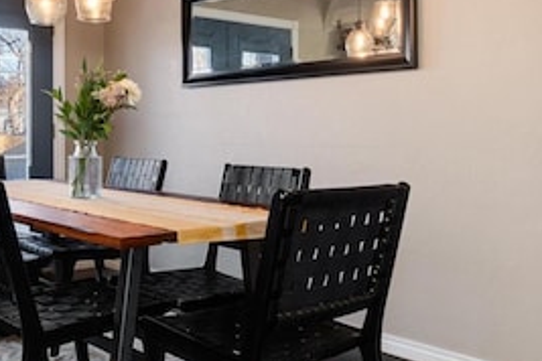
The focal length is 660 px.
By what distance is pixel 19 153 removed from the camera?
450 cm

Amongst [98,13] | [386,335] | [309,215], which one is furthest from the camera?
[386,335]

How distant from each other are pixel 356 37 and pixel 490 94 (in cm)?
73

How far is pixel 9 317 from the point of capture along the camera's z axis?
6.32ft

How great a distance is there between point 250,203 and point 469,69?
43.5 inches

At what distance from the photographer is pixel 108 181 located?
136 inches

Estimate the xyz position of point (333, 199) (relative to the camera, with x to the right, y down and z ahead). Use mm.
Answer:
(142, 43, 1599)

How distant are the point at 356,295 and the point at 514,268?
124cm

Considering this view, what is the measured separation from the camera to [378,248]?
1850mm

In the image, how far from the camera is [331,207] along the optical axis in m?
1.61

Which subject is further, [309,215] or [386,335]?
[386,335]

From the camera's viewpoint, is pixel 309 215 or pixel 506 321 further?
pixel 506 321

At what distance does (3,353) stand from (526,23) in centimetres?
262

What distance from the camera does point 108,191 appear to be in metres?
2.94

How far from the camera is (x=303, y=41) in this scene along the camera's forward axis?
3.51 m

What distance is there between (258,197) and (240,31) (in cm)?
149

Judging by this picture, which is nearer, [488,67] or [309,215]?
[309,215]

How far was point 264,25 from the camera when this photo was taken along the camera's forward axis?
12.2 feet

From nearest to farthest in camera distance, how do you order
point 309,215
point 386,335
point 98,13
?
point 309,215 < point 98,13 < point 386,335

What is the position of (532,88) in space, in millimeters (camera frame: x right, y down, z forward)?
(1014, -371, 2742)

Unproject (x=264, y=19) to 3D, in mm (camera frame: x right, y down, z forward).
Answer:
(-44, -913, 3698)

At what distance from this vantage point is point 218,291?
2.43 m

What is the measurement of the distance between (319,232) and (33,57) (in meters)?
3.58
